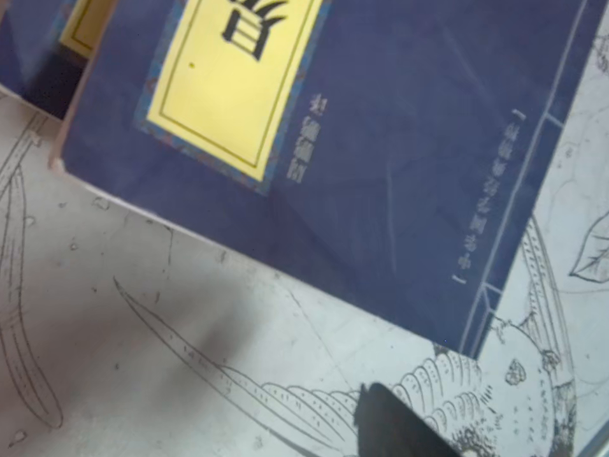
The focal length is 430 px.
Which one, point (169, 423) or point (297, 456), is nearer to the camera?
point (169, 423)

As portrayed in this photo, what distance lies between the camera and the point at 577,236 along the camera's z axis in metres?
0.188

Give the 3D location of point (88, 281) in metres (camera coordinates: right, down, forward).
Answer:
(-0.057, 0.014, 0.107)

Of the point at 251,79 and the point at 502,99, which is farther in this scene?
the point at 502,99

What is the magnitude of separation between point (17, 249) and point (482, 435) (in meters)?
0.163

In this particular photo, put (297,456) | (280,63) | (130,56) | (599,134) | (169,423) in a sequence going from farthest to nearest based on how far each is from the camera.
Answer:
1. (599,134)
2. (297,456)
3. (169,423)
4. (280,63)
5. (130,56)

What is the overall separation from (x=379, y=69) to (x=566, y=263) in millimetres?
111

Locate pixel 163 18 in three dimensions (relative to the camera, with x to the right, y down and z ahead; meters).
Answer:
(-0.028, -0.039, 0.079)

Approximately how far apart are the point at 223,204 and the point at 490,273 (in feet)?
0.282

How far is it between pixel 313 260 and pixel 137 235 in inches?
1.82

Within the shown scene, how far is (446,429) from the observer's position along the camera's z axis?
0.173 metres

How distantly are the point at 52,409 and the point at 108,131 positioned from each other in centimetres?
7.8

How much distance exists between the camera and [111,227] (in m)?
0.108

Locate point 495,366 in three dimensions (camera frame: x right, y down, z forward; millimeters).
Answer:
(59, 41, 179)

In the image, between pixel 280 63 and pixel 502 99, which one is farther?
pixel 502 99

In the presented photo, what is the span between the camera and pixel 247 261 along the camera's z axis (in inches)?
5.08

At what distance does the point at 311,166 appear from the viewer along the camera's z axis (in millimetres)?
105

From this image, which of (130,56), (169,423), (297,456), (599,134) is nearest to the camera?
(130,56)

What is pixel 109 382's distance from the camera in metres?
0.114

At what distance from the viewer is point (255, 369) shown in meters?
0.136

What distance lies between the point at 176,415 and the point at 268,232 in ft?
0.207

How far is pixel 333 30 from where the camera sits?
0.343ft

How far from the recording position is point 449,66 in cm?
12.6
